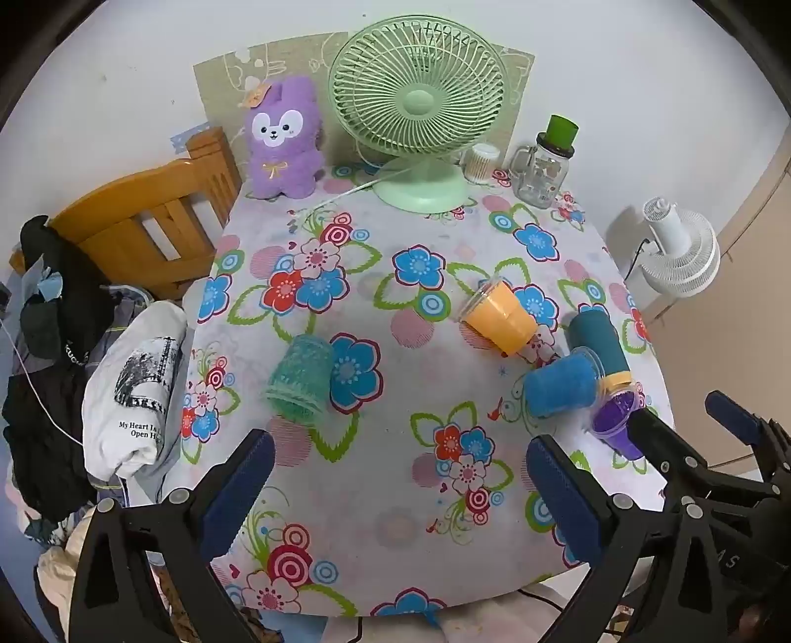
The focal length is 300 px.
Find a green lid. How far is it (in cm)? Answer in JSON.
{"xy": [561, 132], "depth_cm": 36.1}
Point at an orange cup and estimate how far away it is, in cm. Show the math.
Position in the image: (493, 311)
Opposite edges: (485, 336), (517, 298)
Size in the image = sqrt((517 - 485)^2 + (336 - 298)^2) = 50 px
Real size ≈ 5.7 cm
Distance = focal length * real size / size in the image = 300 * 5.7 / 50 = 34.2 cm
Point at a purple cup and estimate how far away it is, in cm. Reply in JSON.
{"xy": [608, 425], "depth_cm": 30.0}
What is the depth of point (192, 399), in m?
0.316
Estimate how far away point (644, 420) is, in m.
0.110
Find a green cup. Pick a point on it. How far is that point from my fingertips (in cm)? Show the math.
Where the fingertips would meet: pixel (397, 423), depth ≈ 13.1 cm
Green cup: pixel (297, 389), depth ≈ 26.6 cm
Forward = object depth - fingertip depth = 26.6 - 13.1 = 13.5 cm
Right of the fingertips ≈ -9.1 cm
Down from the fingertips ≈ 0.6 cm
Distance = sqrt(forward^2 + right^2 + down^2) = sqrt(13.5^2 + (-9.1)^2 + 0.6^2) = 16.3 cm
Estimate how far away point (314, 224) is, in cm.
45.0
